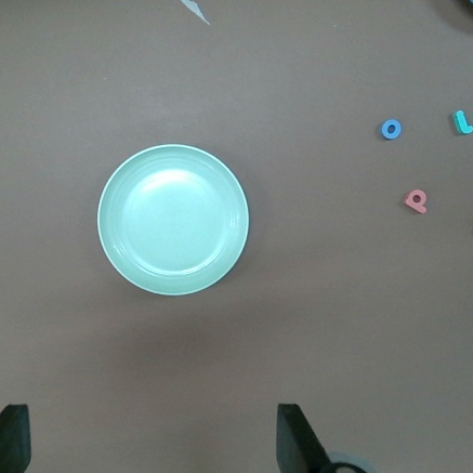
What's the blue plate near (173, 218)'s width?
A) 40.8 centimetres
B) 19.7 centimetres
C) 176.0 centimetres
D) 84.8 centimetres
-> B)
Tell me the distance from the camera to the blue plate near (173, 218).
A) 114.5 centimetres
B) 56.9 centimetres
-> B)
